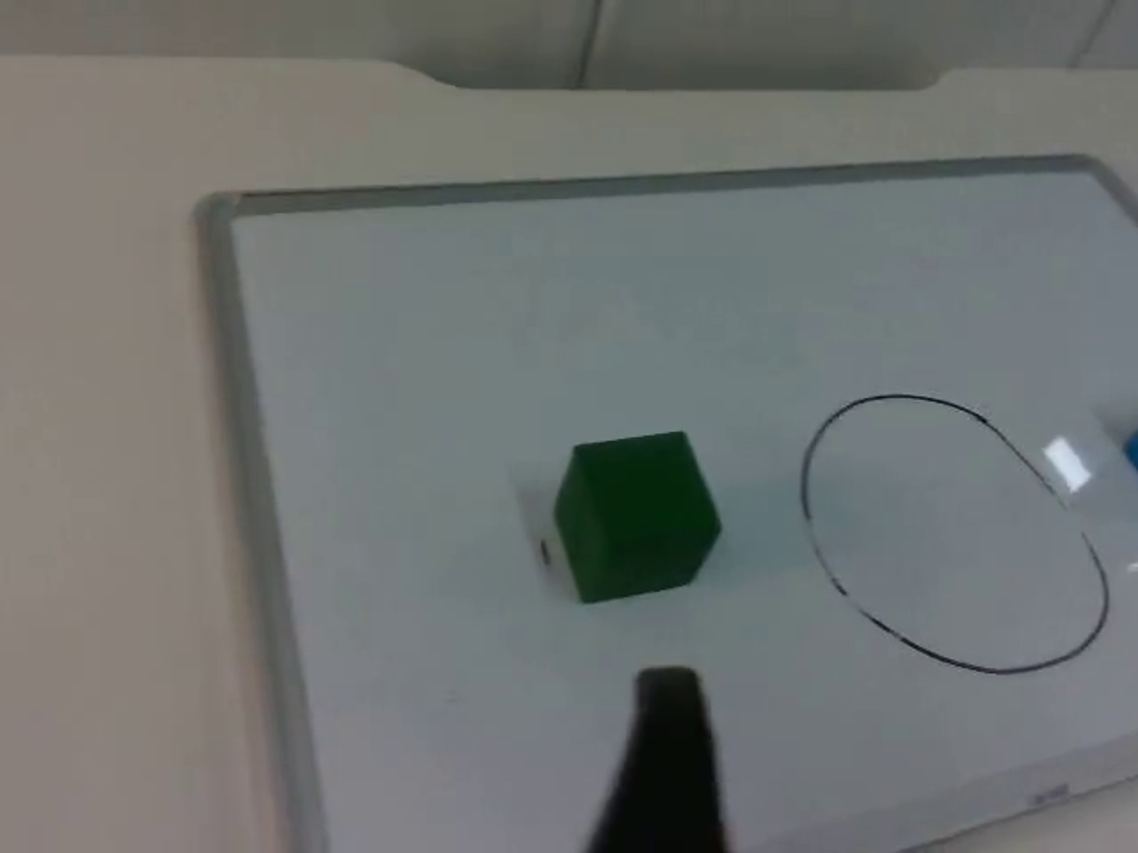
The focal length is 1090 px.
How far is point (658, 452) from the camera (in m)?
0.436
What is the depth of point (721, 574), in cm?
47.4
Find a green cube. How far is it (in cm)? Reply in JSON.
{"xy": [635, 516], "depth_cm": 41.6}
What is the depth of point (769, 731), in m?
0.433
